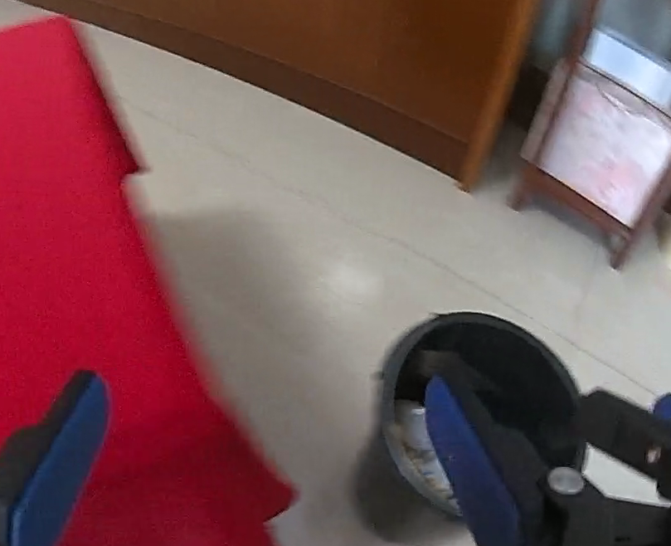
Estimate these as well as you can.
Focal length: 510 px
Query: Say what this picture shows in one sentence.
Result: A gripper with blue-padded fingers is held over a dark round bin with some rubbish in it, on a pale floor beside a bright red surface.
Query: Along the viewing direction, how far away is the point at (651, 46) (cm)? Just the number.
Result: 99.3
Query: What's the z-distance of the spot at (366, 267) from the camera (cm)? Just the number.
Result: 90.6
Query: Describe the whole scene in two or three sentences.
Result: The camera looks down at a pale, shiny floor where a dark, round, open bin holds some whitish rubbish. A bright red covering fills the left side, and a brown wooden panel and a dark reddish-brown frame with a pale pinkish panel stand at the top. Blue-padded gripper fingers show at the bottom, one of them in front of the bin.
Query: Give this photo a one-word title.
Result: Bin
